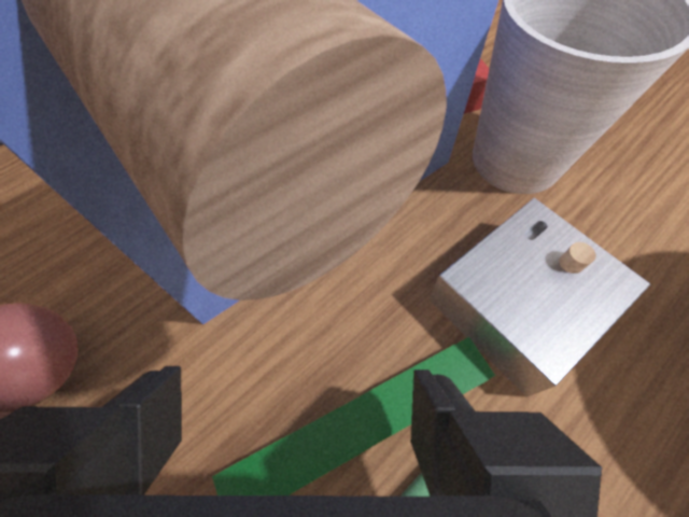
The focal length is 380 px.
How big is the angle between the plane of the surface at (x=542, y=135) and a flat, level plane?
83 degrees

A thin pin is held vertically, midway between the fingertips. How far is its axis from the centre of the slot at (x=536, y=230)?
0.126 m

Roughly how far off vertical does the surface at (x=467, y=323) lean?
0 degrees

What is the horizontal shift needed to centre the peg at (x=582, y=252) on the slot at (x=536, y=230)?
0.020 m

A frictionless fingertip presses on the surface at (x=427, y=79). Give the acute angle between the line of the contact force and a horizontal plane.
0 degrees

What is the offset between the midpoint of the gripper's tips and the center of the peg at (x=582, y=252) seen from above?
0.127 m

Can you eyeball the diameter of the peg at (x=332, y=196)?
0.041 m

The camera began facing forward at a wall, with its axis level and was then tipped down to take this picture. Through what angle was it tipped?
62 degrees

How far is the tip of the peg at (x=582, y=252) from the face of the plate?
0.009 m

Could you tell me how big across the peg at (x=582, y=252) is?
0.010 m

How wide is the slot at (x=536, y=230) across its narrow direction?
0.005 m

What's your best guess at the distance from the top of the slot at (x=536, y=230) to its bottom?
0.007 m

